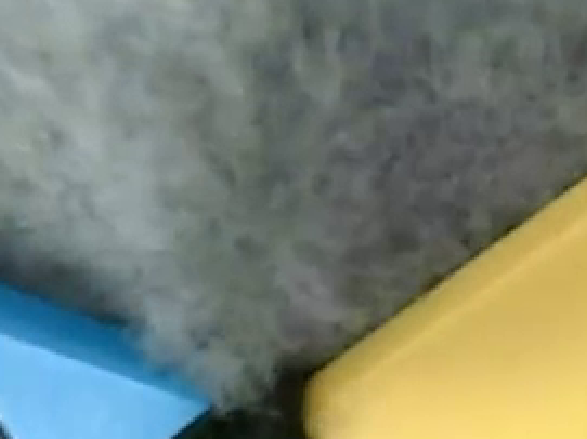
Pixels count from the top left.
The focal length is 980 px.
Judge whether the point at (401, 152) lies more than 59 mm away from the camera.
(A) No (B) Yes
B
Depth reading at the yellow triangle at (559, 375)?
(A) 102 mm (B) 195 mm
A
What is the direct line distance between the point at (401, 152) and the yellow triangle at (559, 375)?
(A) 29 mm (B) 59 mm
A
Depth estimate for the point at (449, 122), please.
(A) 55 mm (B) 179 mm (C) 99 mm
C
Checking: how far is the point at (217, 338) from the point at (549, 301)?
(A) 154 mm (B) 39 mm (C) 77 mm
B
